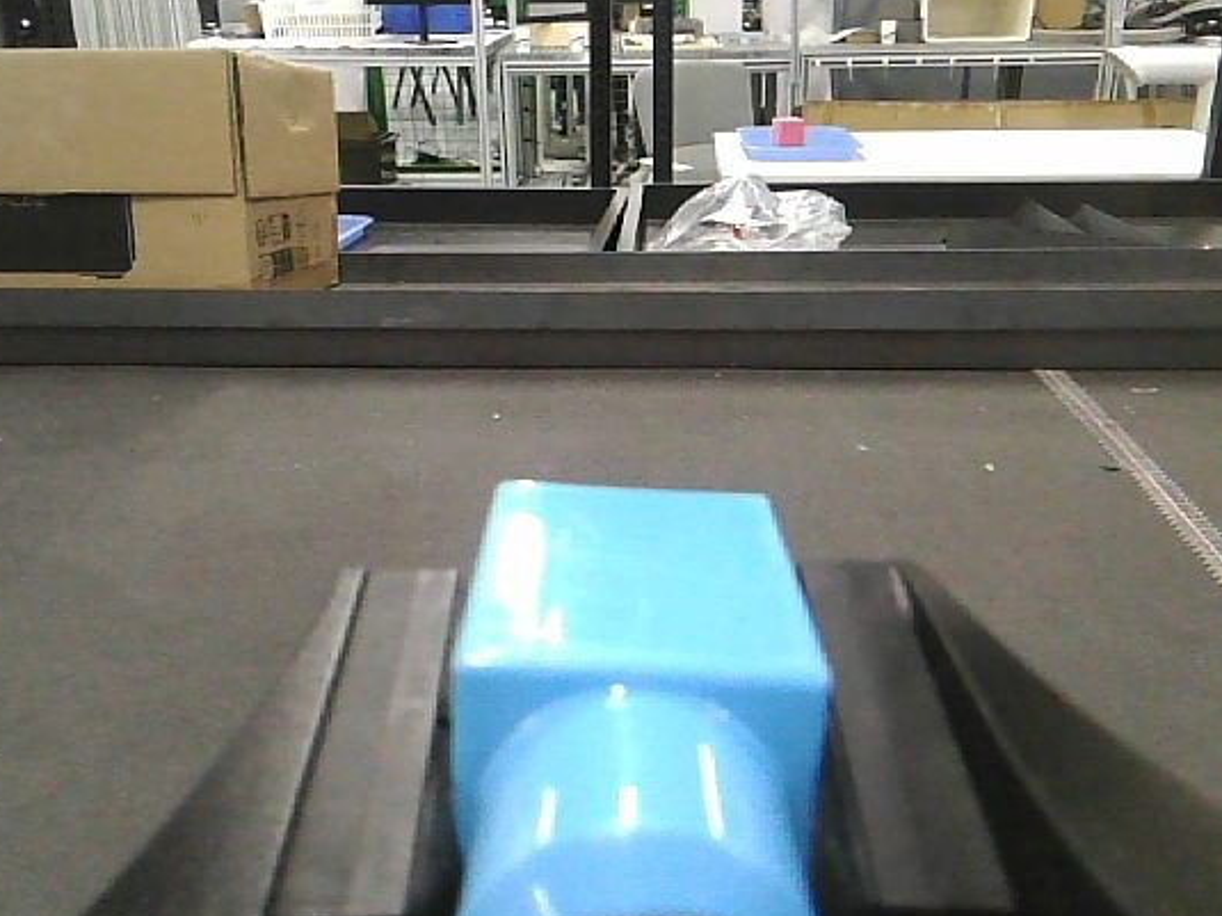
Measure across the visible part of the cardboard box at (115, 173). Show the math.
Real size ≈ 20.9 cm
Opposite edges: (115, 51), (115, 284)
Size in pixels = 284 − 51 = 233 px
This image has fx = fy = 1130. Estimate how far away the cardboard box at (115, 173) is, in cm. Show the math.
Depth = focal length × real size / size in pixels = 1130 × 20.9 / 233 = 101.4 cm
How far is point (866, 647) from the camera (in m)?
0.096
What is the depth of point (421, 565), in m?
0.711
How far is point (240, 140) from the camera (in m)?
1.014
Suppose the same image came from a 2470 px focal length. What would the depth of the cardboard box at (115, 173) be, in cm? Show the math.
Depth = focal length × real size / size in pixels = 2470 × 20.9 / 233 = 221.6 cm
